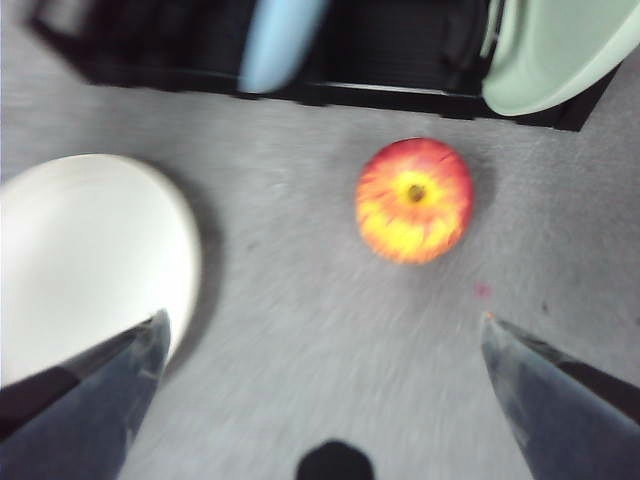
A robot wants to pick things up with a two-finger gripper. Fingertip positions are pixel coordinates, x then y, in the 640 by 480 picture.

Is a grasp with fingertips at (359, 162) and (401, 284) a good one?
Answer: Yes

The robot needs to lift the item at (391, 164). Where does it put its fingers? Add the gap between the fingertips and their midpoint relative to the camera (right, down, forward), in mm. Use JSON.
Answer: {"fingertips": [[342, 211], [486, 207]], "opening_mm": 86, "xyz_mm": [51, -18, 274]}

